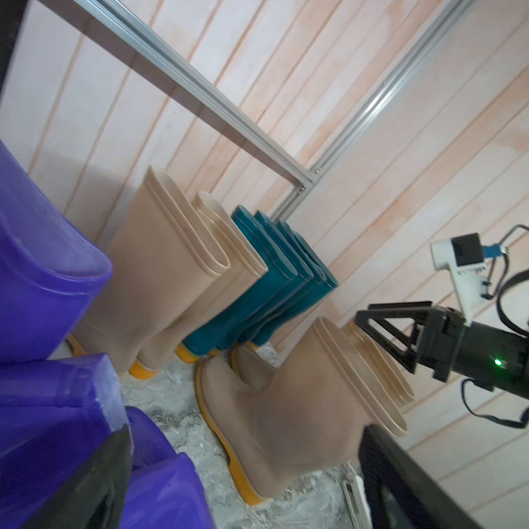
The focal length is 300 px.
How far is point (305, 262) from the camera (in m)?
0.55
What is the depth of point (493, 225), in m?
0.65
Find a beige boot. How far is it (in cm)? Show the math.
Pixel: (287, 428)
Opposite edges: (219, 438), (368, 366)
Span in the image = sqrt((368 - 219)**2 + (438 - 366)**2) = 165 px
Actual span ~ 25.9 cm
Distance = focal length * actual span / span in the image = 300 * 25.9 / 165 = 47.1 cm
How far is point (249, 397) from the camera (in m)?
0.52
